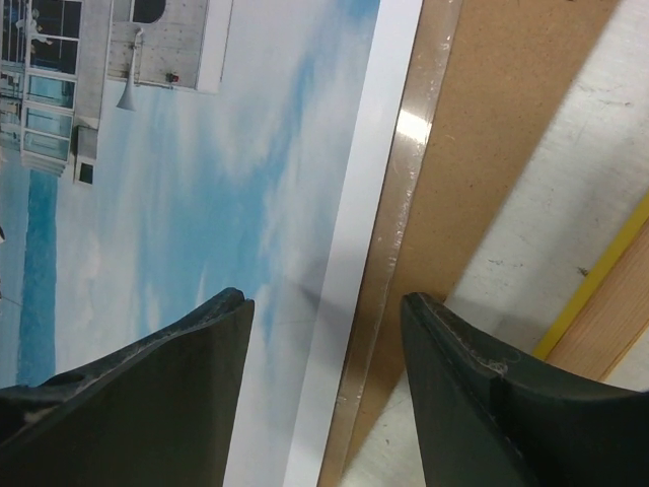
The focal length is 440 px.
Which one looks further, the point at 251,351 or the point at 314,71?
the point at 251,351

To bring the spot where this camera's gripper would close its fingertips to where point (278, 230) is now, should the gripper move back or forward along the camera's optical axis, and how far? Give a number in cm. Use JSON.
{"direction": "forward", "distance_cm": 2.5}

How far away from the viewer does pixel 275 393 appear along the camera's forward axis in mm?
182

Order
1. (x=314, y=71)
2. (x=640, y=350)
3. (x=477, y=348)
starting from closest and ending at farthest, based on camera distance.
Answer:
(x=477, y=348)
(x=640, y=350)
(x=314, y=71)

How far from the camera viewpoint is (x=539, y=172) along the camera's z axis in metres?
0.136

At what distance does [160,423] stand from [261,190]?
0.372 feet

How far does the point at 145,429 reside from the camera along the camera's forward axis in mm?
68

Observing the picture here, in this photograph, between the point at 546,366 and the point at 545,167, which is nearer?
the point at 546,366

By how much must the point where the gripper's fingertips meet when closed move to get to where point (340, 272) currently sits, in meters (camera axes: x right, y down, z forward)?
(0.006, -0.007, 0.016)

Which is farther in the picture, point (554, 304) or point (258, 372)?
point (258, 372)

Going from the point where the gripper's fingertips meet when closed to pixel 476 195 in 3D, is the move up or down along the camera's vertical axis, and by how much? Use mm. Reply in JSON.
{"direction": "up", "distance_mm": 34}

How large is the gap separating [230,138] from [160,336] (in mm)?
102

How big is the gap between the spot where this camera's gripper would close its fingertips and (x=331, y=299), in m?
0.019

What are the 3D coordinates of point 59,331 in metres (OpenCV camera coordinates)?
(-0.141, 0.047, 0.234)

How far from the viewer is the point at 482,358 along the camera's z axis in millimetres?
84

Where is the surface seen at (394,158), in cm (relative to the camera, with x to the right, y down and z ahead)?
(2.5, -2.9, 15.3)

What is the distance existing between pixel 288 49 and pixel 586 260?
0.126 m

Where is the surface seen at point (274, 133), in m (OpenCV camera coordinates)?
(-0.019, -0.043, 0.171)

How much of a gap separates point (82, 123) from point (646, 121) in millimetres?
229

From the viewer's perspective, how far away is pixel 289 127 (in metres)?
0.168

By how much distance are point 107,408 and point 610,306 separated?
13.8 centimetres

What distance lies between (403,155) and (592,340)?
0.085m

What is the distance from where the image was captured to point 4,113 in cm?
23.7

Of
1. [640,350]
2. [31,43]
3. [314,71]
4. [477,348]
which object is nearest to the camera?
[477,348]

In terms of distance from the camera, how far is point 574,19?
0.127 meters

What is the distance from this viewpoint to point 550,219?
0.136 meters

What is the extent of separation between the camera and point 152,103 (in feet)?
0.636
